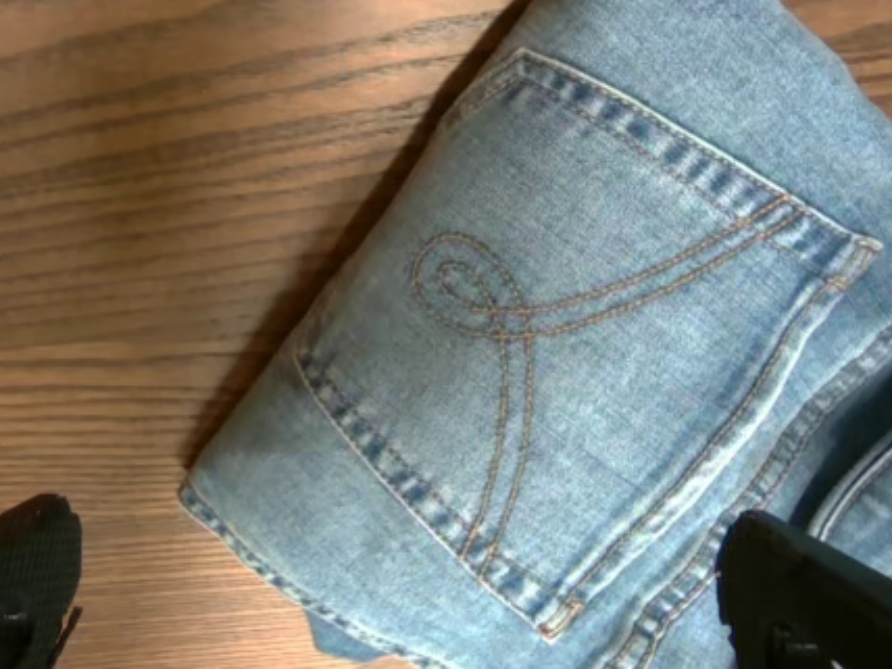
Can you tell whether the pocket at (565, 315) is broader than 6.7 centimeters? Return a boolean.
True
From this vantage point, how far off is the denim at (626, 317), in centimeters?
Roughly 18 centimeters.
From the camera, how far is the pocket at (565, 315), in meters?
Roughly 0.18 meters.
